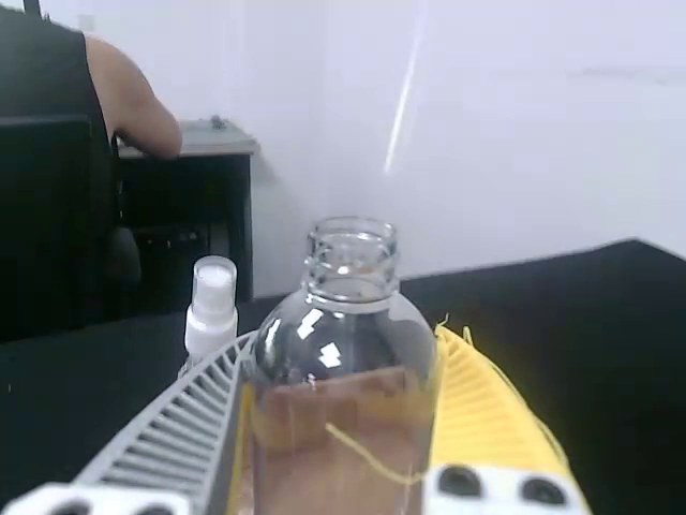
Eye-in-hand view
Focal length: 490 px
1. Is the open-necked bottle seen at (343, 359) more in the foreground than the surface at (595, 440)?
yep
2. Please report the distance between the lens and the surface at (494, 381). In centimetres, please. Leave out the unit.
10.6
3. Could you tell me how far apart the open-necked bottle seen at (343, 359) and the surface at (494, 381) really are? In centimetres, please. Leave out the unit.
3.3
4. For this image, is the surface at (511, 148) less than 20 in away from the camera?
nope
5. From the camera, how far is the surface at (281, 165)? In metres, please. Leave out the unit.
1.863
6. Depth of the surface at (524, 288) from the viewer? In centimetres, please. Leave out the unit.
55.3
